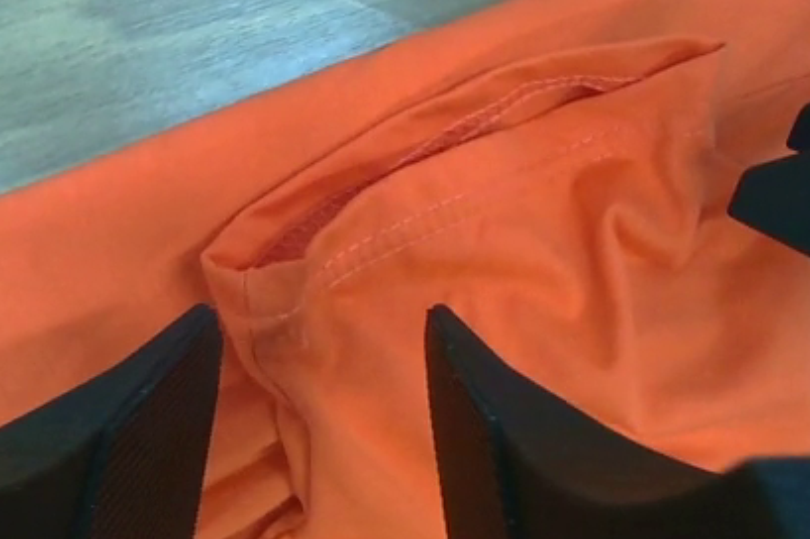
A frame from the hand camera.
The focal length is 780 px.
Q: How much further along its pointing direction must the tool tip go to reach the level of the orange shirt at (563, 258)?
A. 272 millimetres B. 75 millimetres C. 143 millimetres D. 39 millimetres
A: D. 39 millimetres
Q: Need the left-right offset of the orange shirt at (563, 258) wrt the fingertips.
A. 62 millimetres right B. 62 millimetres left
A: A. 62 millimetres right
